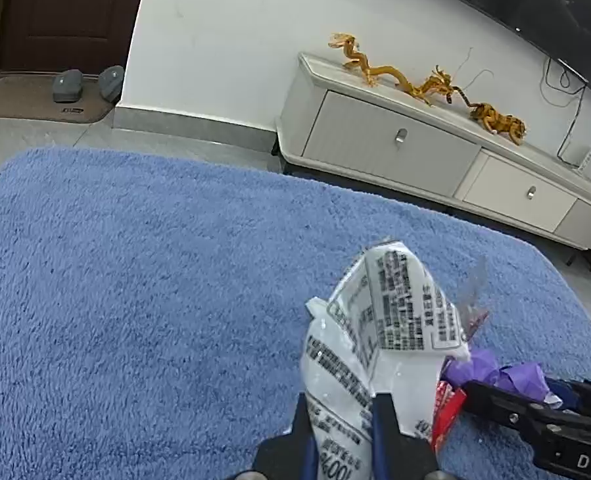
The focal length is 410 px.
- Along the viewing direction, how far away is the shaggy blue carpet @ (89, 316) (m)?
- 0.19 meters.
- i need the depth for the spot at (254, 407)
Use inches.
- 7 inches.
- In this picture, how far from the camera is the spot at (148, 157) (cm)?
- 33 centimeters.
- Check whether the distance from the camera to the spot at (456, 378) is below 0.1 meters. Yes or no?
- No.
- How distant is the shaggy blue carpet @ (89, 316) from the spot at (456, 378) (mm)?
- 200 millimeters.
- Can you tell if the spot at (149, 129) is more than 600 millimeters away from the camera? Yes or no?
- Yes.
